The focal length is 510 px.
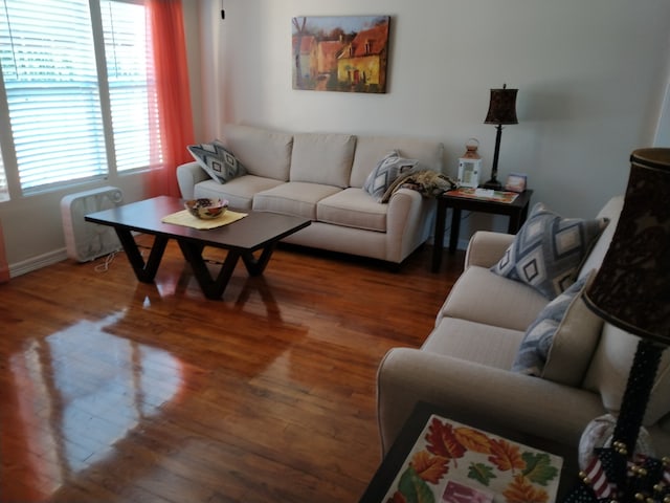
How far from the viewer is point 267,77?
474cm

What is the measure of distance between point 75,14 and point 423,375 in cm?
372

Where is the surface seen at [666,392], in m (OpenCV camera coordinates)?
(0.82, 0.35, 1.26)

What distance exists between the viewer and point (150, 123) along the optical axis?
4.48 m

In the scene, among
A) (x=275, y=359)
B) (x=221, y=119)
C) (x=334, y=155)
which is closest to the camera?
(x=275, y=359)

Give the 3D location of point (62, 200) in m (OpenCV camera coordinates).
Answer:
(-2.02, -0.38, 3.77)

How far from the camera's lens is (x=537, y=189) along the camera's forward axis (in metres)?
3.96

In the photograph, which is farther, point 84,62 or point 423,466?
point 84,62

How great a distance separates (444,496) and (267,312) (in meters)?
2.15

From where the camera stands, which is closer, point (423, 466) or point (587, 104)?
point (423, 466)

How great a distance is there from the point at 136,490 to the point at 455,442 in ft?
3.88

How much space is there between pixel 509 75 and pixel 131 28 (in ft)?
9.98

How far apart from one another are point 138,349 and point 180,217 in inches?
39.4

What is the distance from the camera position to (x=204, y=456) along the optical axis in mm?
1950

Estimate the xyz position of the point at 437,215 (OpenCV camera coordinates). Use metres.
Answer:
(0.76, -0.27, 3.80)

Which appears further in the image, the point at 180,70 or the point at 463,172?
the point at 180,70

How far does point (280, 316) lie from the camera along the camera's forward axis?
10.1 feet

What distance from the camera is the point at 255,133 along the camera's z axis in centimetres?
467

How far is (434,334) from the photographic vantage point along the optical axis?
2049mm

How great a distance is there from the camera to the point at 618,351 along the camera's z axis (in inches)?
51.7

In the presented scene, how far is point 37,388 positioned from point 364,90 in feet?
10.6

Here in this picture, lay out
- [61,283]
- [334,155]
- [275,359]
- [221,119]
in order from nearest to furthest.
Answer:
[275,359], [61,283], [334,155], [221,119]

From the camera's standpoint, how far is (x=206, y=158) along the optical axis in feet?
14.2
